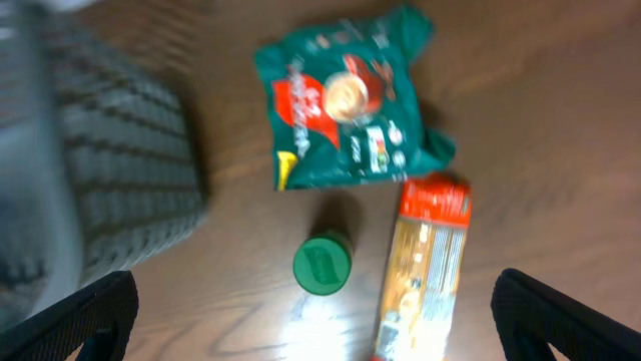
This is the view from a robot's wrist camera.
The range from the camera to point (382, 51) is 33.5 centimeters.
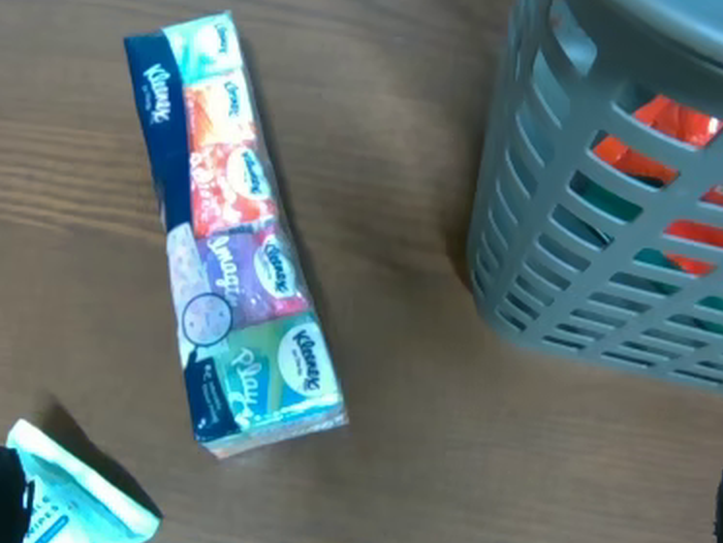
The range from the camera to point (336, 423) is 34.6 centimeters.
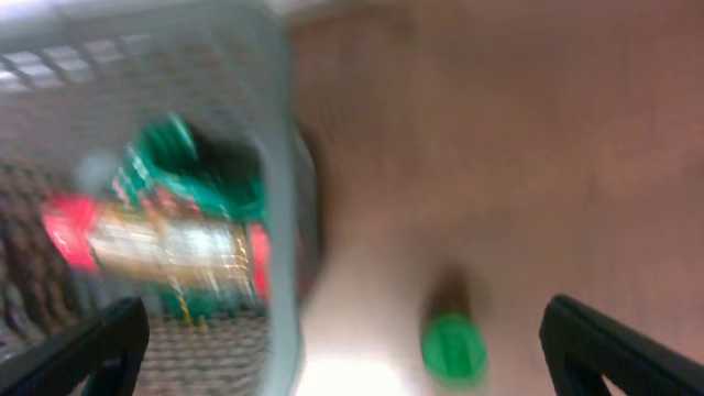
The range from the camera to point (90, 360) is 7.3 centimeters.
